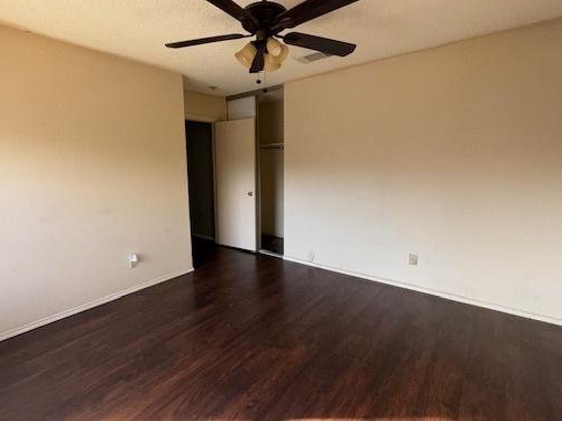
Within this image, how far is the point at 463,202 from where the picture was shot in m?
2.94

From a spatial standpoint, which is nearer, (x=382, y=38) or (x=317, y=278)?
(x=382, y=38)

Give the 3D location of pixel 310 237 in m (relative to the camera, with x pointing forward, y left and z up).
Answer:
(3.96, -0.37, -0.35)

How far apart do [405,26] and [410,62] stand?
2.25ft

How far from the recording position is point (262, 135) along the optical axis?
5.16m

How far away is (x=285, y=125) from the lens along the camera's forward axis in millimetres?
3998

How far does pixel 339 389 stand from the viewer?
1.88m

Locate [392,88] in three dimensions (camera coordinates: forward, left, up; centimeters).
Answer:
(317, -114, 127)

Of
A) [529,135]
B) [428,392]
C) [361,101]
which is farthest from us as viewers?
[361,101]

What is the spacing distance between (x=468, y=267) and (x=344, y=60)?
2.40m

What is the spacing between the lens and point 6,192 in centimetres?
217

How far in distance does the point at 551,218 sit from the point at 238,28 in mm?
2943

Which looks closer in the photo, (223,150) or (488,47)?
(488,47)

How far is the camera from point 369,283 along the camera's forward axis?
3.49 metres

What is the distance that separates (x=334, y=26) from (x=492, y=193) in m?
1.99

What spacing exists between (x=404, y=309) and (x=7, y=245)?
3.43 m

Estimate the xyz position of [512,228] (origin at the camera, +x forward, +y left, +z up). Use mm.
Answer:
(2750, -1987, -156)

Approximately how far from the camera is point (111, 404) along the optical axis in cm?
168

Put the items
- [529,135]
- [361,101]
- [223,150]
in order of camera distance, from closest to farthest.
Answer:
1. [529,135]
2. [361,101]
3. [223,150]

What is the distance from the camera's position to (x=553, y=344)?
7.94 ft

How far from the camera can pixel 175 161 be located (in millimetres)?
3450

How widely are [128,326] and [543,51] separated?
159 inches

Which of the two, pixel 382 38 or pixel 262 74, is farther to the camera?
pixel 262 74
